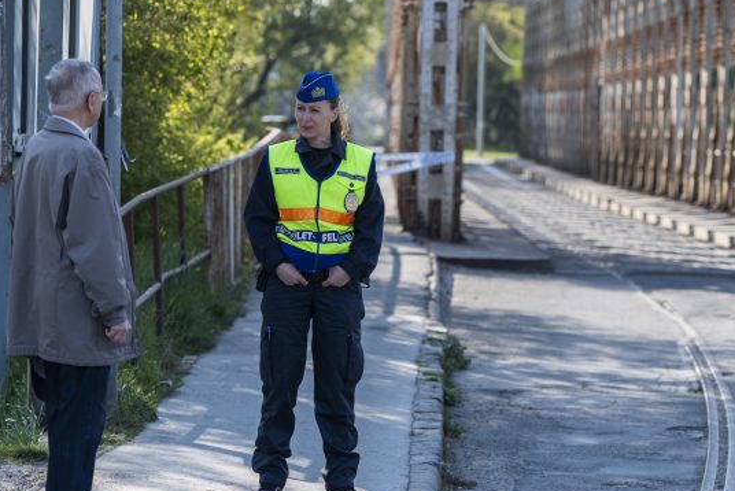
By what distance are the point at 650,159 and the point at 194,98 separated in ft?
114

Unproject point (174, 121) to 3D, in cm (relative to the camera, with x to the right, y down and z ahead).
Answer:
(-215, -139, 3422)

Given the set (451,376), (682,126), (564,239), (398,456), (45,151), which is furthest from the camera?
(682,126)

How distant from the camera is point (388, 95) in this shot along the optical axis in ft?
248

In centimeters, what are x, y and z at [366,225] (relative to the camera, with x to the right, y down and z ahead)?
(0, -8, 1261)

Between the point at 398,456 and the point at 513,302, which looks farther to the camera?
the point at 513,302

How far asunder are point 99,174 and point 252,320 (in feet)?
45.4

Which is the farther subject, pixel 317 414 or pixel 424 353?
pixel 424 353

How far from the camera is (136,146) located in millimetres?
32401

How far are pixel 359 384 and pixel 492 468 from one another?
3.04m

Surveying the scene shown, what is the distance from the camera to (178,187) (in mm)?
22758

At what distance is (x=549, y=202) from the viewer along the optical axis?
237ft

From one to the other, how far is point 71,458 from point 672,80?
58.1 m

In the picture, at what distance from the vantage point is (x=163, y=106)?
111 ft

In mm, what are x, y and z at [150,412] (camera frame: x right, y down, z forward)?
(-1192, 914, 16790)

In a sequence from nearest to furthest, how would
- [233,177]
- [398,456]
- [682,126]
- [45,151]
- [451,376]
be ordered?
1. [45,151]
2. [398,456]
3. [451,376]
4. [233,177]
5. [682,126]

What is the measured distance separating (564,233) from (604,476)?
35056 mm

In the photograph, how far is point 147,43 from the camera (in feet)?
109

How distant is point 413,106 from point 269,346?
96.0 ft

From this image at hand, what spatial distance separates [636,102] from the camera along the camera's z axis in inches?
3008

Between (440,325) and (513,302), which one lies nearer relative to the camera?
(440,325)

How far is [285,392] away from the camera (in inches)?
505

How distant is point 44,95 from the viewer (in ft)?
53.2
